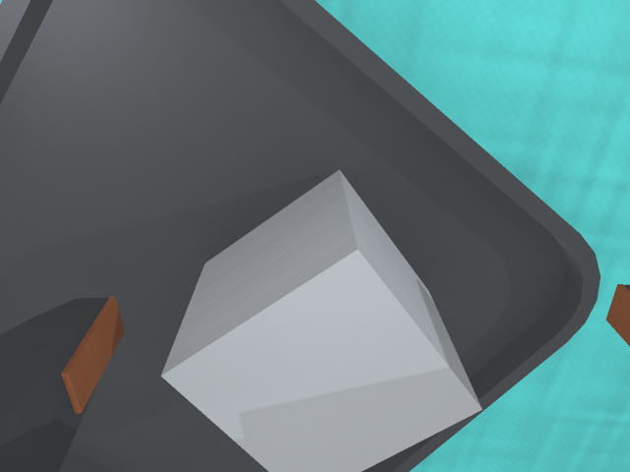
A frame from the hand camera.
The z-distance from the camera to the tray @ (219,153) is 10.9 centimeters.
By my estimate, point (523,196) is 10.6 centimeters from the camera.
A straight line from point (523,196) to point (436,140) would be 2.3 centimeters long.
The cube @ (319,341) lies at roughly 8.1 centimeters from the camera.
